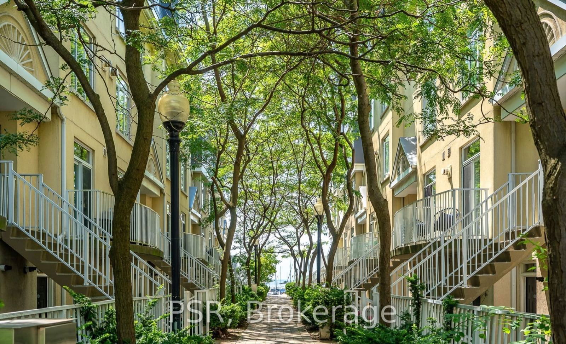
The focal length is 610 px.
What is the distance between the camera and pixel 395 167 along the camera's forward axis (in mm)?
25484

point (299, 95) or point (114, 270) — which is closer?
point (114, 270)

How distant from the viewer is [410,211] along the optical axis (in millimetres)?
18078

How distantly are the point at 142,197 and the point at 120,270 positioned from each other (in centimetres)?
1724

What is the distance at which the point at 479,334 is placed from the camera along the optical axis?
7.21m

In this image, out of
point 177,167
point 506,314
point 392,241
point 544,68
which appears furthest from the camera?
point 392,241

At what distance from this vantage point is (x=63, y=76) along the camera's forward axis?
14898 mm

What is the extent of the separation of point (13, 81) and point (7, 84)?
0.34 metres

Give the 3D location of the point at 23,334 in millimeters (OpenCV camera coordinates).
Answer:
(-1112, 698, 2600)

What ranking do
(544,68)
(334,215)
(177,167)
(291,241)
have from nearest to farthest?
(544,68) < (177,167) < (334,215) < (291,241)

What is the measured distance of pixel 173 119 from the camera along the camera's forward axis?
1021 cm

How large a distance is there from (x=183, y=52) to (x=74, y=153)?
3942mm

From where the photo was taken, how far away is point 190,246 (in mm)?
24797

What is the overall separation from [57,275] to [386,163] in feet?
65.5

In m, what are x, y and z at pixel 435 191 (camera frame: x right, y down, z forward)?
(5.17, 0.66, 20.50)

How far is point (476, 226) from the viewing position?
39.2 ft

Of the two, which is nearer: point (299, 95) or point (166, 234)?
point (299, 95)

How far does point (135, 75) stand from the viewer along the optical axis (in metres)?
8.37

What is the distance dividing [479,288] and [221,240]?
11.7m

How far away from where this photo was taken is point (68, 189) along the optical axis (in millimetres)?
14836

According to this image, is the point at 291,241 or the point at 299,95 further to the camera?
the point at 291,241

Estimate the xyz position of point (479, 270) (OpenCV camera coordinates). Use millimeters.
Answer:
(3708, 1863, 11453)

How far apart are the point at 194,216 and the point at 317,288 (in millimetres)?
17220
